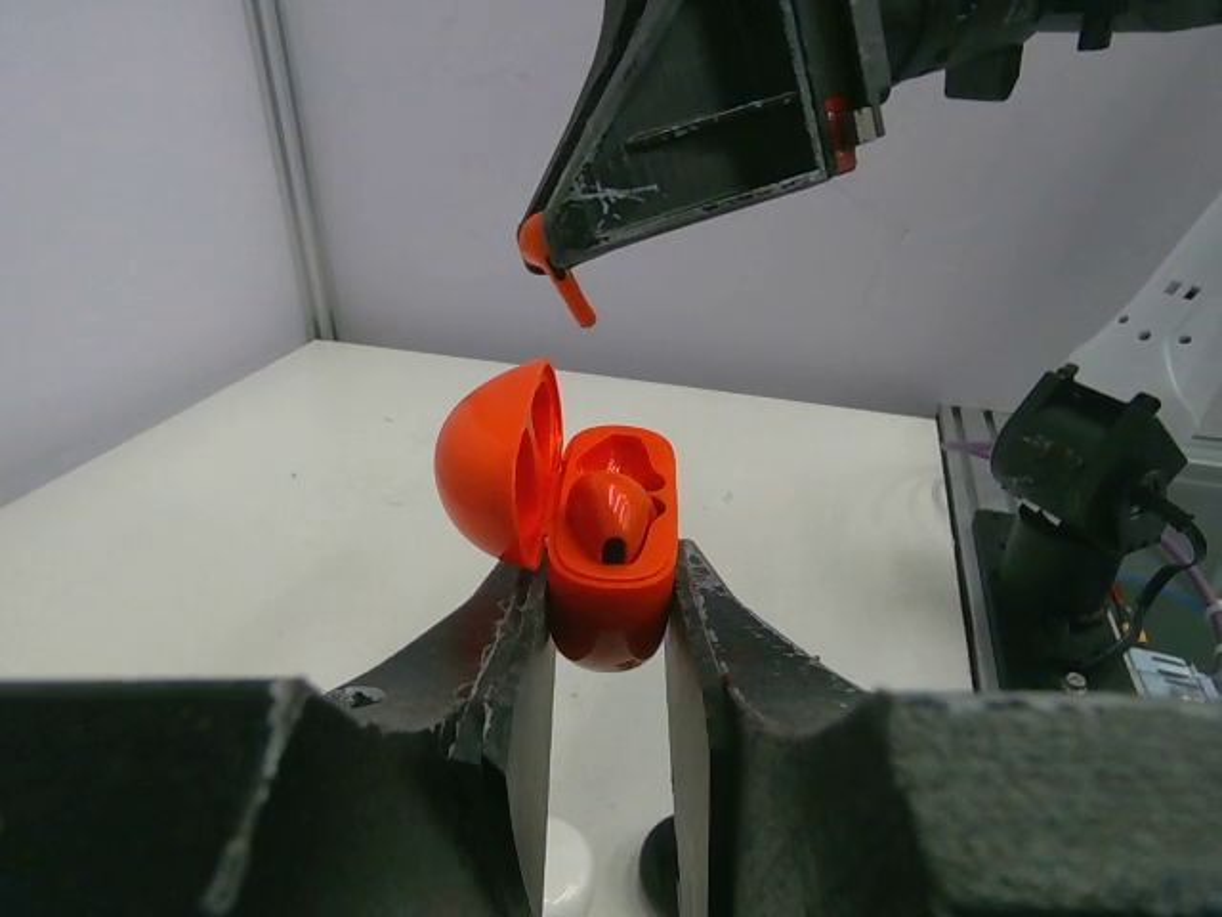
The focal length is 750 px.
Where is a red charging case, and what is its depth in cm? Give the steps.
Location: (592, 507)
Opposite edges: (482, 387), (667, 610)
Span in pixels = √((667 − 482)² + (610 − 387)²) = 290 px
Real span ≈ 4.6 cm
Distance from the camera = focal length × real span / span in pixels = 750 × 4.6 / 290 = 11.9 cm
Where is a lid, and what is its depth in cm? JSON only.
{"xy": [503, 438], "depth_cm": 11.2}
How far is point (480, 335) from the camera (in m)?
0.871
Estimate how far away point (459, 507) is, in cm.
11.3
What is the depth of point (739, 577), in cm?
50.6
